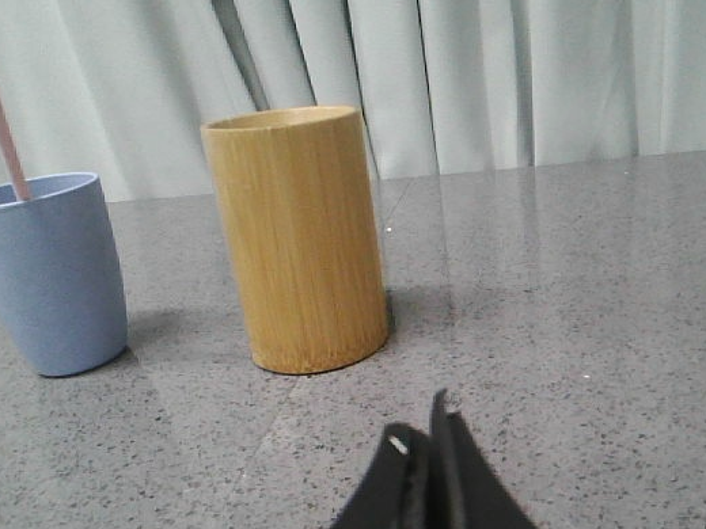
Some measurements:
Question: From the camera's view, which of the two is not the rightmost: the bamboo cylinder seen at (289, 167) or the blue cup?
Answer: The blue cup

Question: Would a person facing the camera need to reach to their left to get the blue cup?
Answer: No

